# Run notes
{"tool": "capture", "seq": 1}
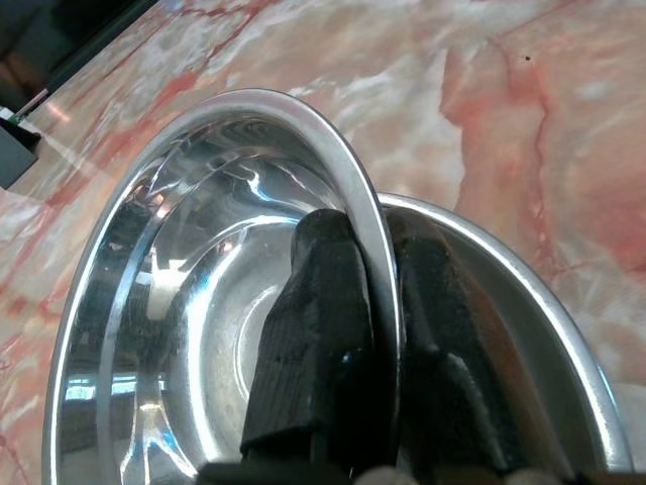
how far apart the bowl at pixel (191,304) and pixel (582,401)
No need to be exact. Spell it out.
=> one hundred thirty-eight millimetres
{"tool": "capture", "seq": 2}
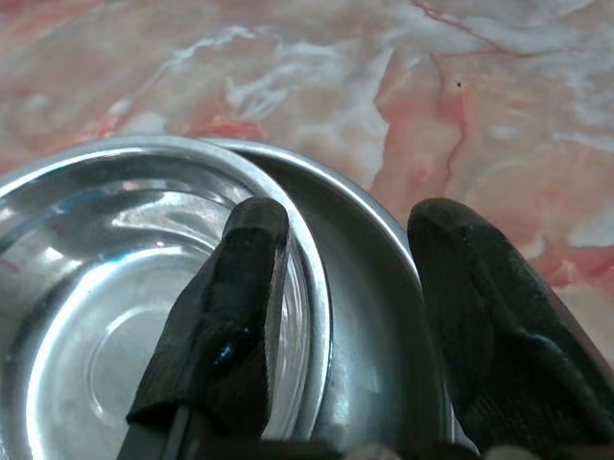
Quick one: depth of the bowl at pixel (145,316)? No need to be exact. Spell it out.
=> one hundred forty-nine millimetres
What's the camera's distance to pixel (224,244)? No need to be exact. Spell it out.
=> seventy-five millimetres
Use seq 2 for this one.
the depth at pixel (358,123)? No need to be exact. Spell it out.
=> two hundred nine millimetres
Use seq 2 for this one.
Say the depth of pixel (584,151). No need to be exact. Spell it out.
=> one hundred eighty-two millimetres
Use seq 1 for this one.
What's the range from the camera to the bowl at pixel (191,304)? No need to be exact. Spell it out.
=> one hundred sixty-eight millimetres
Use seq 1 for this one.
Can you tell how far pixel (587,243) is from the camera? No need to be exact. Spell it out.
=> one hundred forty-six millimetres
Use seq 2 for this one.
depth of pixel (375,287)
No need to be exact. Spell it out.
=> one hundred thirty-six millimetres
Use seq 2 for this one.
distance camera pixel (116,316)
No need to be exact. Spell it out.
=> one hundred forty-nine millimetres
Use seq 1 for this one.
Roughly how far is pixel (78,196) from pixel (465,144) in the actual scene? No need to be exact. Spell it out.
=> four hundred two millimetres
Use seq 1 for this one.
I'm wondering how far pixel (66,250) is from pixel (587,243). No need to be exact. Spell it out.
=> three hundred ninety-nine millimetres
